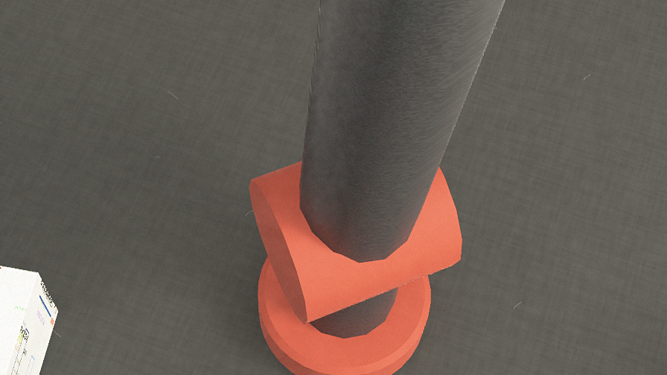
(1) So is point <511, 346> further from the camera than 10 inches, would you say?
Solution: Yes.
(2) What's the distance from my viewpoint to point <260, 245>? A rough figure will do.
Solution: Roughly 29 inches.
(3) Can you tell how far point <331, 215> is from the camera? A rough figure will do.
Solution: Roughly 20 inches.
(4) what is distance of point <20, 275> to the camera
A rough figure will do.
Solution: Roughly 25 inches.
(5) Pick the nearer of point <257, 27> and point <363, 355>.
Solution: Point <363, 355>.
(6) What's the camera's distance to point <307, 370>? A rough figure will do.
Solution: Roughly 26 inches.
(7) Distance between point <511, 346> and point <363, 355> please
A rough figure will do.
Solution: Roughly 4 inches.
